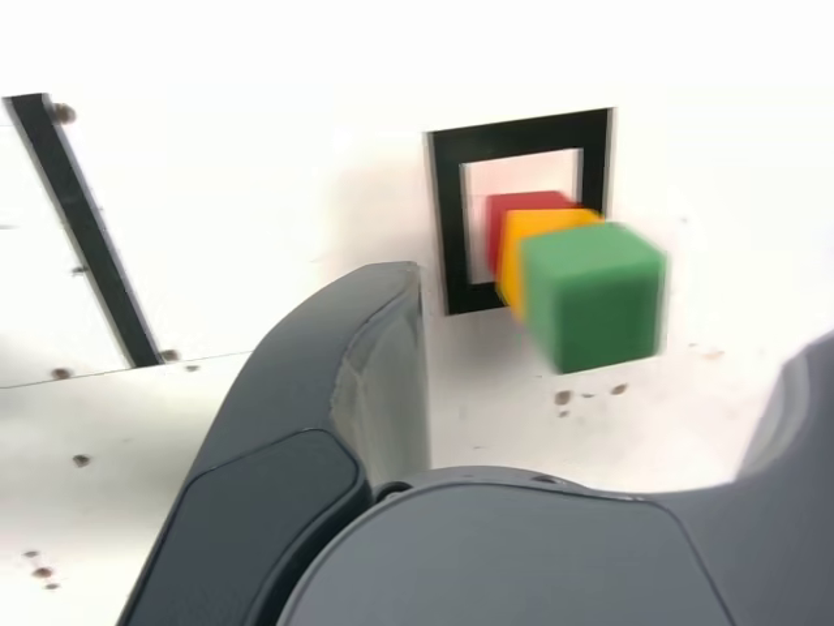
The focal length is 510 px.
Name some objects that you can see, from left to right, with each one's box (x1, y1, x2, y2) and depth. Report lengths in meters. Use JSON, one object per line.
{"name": "red cube", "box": [485, 190, 579, 275], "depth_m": 0.261}
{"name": "yellow cube", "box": [496, 209, 602, 321], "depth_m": 0.230}
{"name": "green cube", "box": [521, 223, 666, 373], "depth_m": 0.181}

